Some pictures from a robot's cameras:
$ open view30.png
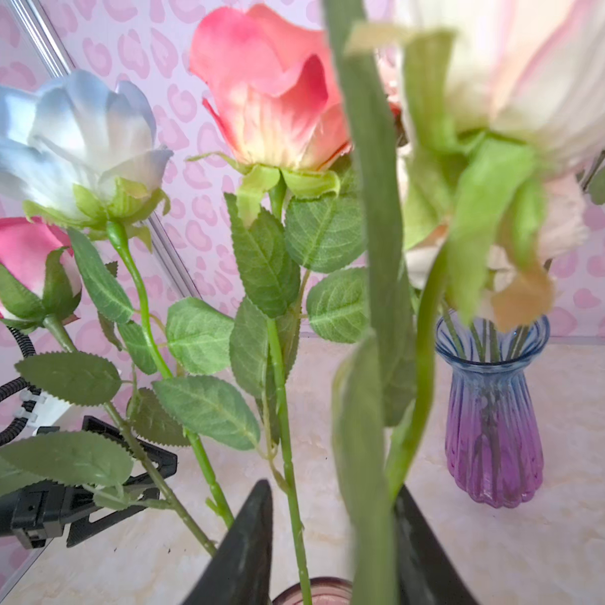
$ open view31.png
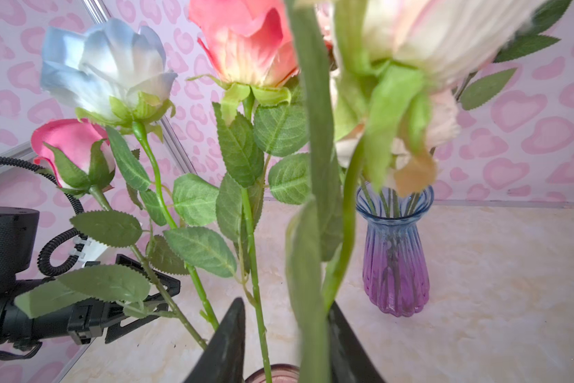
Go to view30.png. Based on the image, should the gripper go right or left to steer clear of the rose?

right

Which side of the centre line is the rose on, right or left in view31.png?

left

